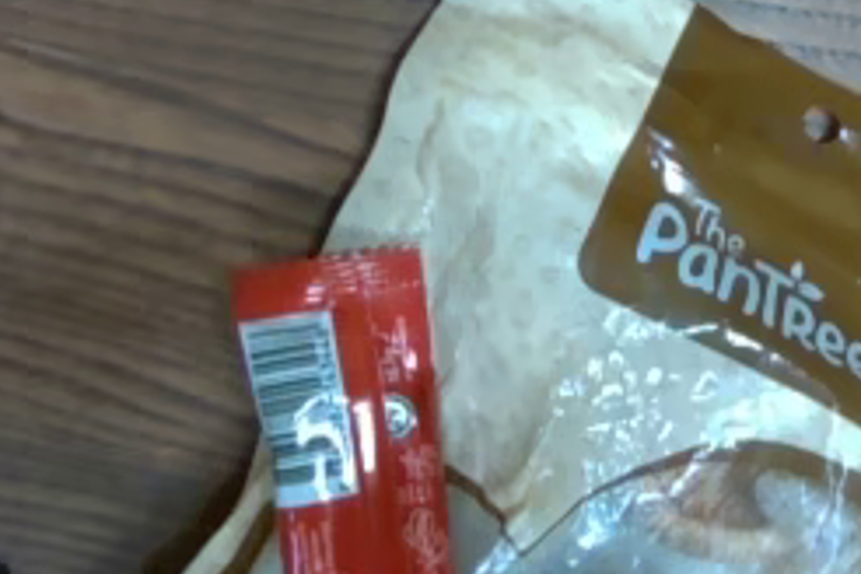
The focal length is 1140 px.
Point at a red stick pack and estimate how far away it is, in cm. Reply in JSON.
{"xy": [334, 327], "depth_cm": 19.9}
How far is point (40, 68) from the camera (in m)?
0.212
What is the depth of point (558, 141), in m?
0.205
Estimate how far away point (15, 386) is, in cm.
21.4
